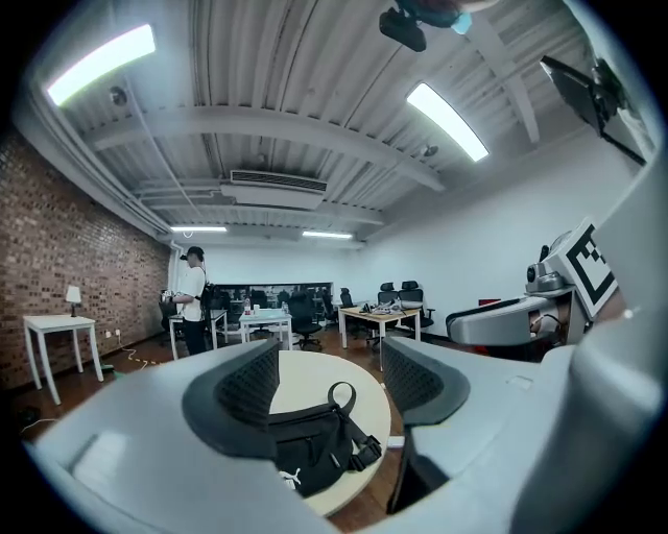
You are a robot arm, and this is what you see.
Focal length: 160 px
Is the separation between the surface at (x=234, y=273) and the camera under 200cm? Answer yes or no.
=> no
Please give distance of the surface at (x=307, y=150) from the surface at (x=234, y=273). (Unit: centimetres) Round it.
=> Measured point to point, the surface at (x=307, y=150) and the surface at (x=234, y=273) are 366cm apart.
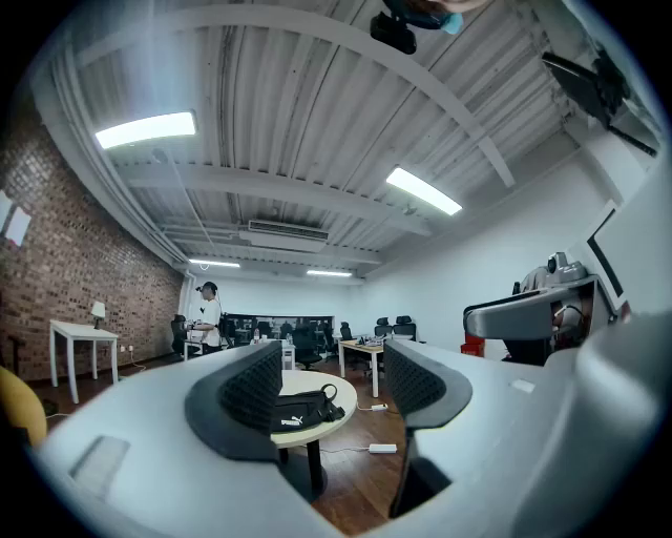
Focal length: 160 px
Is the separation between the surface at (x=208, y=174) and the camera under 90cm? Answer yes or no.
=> no
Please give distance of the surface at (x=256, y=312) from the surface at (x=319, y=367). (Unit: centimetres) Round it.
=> Measured point to point, the surface at (x=256, y=312) and the surface at (x=319, y=367) are 241cm apart.
